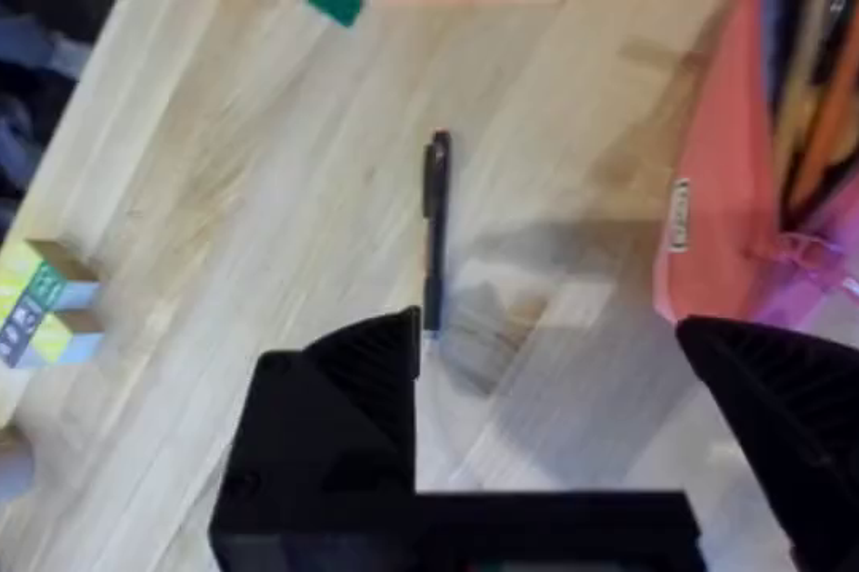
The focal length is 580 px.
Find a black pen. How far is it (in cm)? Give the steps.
Position in the image: (435, 224)
Opposite edges: (437, 132), (437, 331)
Span in pixels = 331 - 132 = 199 px
Actual span ≈ 12.6 cm
Depth = focal length * actual span / span in pixels = 580 * 12.6 / 199 = 36.7 cm
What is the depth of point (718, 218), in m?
0.254
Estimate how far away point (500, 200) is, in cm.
36.5
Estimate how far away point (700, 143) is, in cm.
27.1
